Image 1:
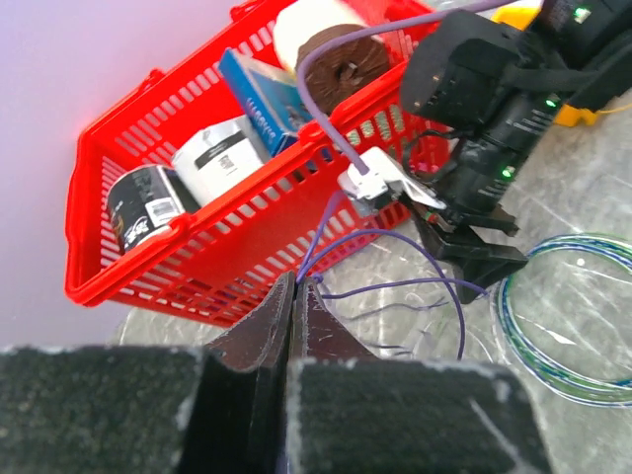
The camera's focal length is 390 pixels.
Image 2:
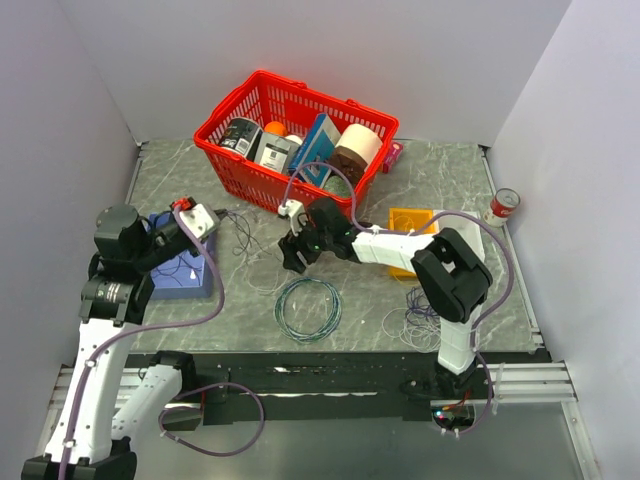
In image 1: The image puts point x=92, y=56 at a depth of 535 millimetres.
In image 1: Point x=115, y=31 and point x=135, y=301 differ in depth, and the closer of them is point x=135, y=301.
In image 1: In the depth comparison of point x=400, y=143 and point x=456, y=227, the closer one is point x=456, y=227.
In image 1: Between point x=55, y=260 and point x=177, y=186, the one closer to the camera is point x=177, y=186.
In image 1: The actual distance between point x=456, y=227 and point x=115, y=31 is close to 539 millimetres.
